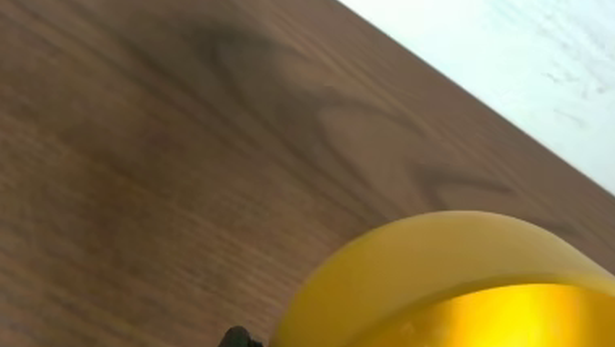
How far apart, point to point, are pixel (287, 13) and pixel (222, 276) in cm? 19.7 cm.
Which of these two is further from the camera: pixel (222, 276), pixel (287, 13)? Pixel (287, 13).
Does pixel (332, 17) lie farther from the camera than pixel (99, 12)? Yes.
Pixel (371, 55) — depth in cm? 41.6 cm.
Report the depth value at pixel (332, 18). Give it in cm. 40.6 cm.
camera to pixel (463, 122) distance pls
Give it in cm. 44.9 cm.
What's the 3D distance pixel (463, 122) to pixel (332, 17) in cm? 14.2 cm.
